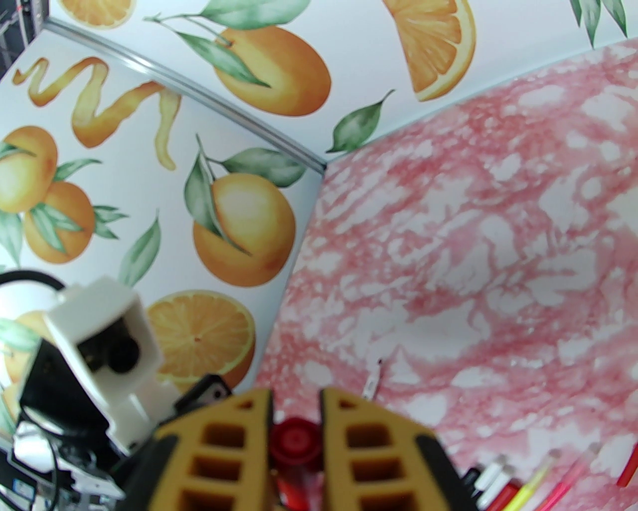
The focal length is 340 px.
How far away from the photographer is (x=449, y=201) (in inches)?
17.27

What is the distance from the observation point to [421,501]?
0.134 ft

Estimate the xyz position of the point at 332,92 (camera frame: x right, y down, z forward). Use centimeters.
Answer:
(6.8, -30.8, 64.1)

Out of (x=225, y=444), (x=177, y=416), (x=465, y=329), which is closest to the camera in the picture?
(x=225, y=444)

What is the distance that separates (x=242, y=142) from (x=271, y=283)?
364 mm

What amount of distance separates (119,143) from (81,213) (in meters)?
0.181

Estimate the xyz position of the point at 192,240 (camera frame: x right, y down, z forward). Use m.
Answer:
(-0.246, -0.002, 0.736)

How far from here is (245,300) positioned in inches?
31.00

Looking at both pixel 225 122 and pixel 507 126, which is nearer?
pixel 507 126

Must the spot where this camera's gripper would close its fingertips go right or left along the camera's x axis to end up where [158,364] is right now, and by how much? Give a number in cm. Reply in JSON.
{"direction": "left", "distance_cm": 6.5}

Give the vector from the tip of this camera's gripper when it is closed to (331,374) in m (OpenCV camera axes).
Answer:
(0.047, 0.160, 0.402)

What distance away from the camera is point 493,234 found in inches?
13.84

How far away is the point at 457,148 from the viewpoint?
462 millimetres

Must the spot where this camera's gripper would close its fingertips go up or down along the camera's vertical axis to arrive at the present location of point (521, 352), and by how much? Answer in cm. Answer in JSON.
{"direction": "down", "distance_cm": 6.3}

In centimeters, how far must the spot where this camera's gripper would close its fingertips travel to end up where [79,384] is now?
16.7

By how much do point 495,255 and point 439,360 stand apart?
0.456 ft

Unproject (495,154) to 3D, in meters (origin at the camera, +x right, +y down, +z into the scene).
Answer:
(0.272, -0.120, 0.390)

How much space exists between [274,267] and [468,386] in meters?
0.596

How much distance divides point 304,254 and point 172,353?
37.8cm

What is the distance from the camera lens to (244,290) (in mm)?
788

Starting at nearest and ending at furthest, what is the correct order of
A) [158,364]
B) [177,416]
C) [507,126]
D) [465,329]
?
[158,364] < [177,416] < [465,329] < [507,126]

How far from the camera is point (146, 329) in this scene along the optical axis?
0.124 metres

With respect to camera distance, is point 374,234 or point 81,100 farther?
point 81,100

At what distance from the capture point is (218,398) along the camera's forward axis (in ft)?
0.562

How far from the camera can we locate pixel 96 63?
622mm

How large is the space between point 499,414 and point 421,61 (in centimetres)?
53.4

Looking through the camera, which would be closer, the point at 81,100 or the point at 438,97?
the point at 438,97
